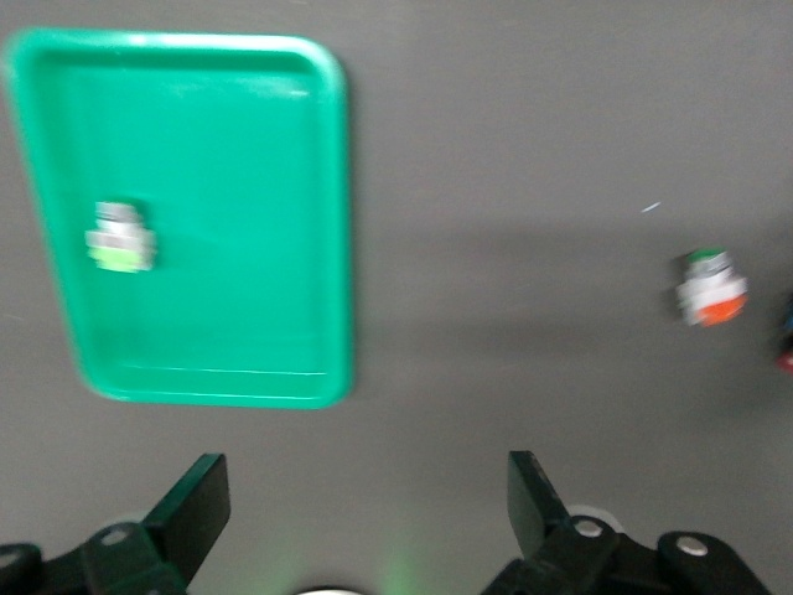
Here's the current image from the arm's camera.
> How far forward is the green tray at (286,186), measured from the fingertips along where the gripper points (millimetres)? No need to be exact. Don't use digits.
two hundred seventy-six millimetres
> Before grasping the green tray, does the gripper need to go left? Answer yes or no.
yes
